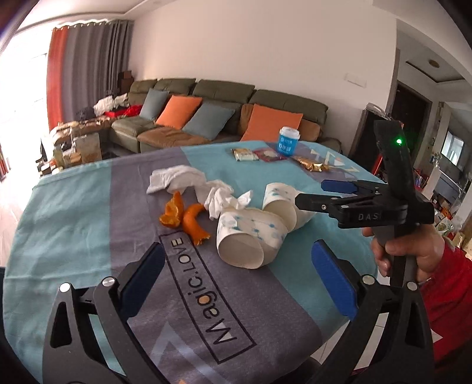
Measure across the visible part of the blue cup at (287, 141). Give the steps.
Actual size ≈ 5.2 cm
Edges: (278, 139), (296, 144)
Apparent size = √((296 - 278)² + (144 - 139)²) = 19 px
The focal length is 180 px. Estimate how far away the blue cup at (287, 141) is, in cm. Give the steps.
Distance from the camera = focal length · actual size / apparent size = 180 · 5.2 / 19 = 49.3 cm
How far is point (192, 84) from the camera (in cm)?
184.1
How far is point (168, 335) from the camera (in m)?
0.111
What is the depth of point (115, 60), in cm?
221.3
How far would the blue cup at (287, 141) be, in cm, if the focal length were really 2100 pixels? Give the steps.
Distance from the camera = focal length · actual size / apparent size = 2100 · 5.2 / 19 = 574.7 cm
